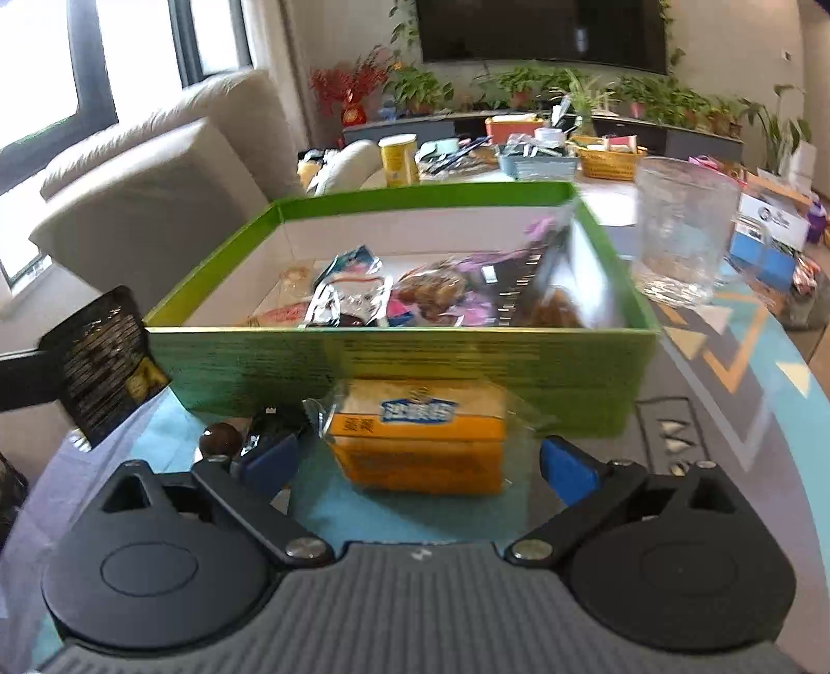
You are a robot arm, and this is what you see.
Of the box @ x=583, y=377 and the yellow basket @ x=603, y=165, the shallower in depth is the box.
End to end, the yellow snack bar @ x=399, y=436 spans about 7.0 centimeters.
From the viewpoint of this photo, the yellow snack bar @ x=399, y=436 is 14.4 centimeters away.
